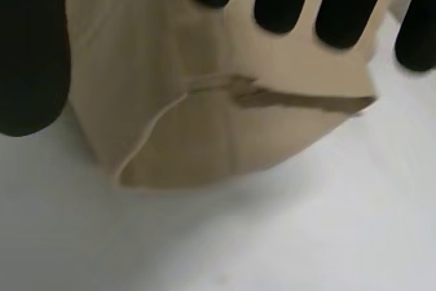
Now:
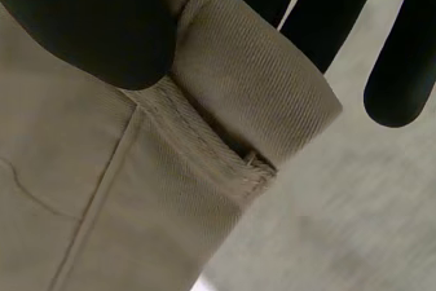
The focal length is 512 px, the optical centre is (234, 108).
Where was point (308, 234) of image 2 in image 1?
out of view
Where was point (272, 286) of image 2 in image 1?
out of view
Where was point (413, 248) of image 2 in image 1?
out of view
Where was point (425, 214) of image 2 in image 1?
out of view
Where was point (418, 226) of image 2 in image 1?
out of view
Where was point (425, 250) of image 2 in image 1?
out of view
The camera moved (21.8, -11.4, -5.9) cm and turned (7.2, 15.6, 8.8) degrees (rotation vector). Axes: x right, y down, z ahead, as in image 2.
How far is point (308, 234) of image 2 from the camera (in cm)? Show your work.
Match in image 1: out of view, so can't triangulate
Depth by eye ≈ 64.9 cm
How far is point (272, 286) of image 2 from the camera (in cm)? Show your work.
Match in image 1: out of view, so can't triangulate
Depth by eye ≈ 66.4 cm
